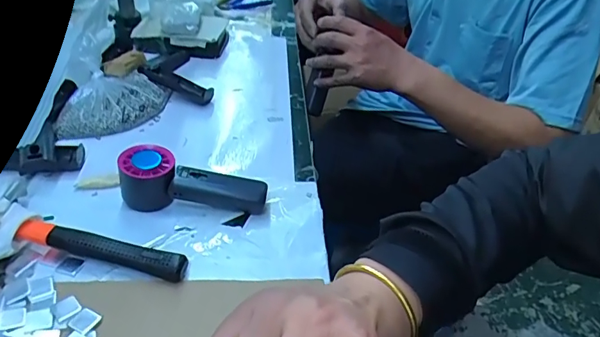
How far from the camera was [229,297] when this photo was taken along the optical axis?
0.421m

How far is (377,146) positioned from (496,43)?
10.16 inches

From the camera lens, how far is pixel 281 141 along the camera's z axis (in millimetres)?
641

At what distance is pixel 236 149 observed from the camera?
24.20 inches

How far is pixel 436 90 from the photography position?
0.690 m

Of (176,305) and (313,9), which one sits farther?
(313,9)

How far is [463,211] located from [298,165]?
28.7 cm

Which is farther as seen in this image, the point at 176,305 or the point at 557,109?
the point at 557,109

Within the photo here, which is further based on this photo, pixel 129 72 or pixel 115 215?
pixel 129 72

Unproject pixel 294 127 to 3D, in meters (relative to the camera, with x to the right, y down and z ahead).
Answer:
(-0.008, -0.059, 0.671)

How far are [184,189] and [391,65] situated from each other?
0.372 meters

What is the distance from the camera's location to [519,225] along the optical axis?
340 mm

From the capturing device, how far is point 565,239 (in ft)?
1.095

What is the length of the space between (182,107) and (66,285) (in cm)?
32.2

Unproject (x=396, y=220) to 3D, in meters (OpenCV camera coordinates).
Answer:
(0.071, 0.039, 0.345)

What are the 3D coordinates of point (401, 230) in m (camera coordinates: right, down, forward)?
(0.073, 0.045, 0.337)

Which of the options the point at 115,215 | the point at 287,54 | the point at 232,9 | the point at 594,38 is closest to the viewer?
the point at 115,215

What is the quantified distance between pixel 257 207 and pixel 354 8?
2.337ft

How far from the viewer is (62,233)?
44.3 cm

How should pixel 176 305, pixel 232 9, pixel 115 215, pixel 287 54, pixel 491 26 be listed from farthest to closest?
pixel 232 9 > pixel 287 54 > pixel 491 26 > pixel 115 215 > pixel 176 305

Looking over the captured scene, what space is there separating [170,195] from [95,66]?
0.998 ft

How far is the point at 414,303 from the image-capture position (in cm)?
28.4

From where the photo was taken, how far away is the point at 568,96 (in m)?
0.661
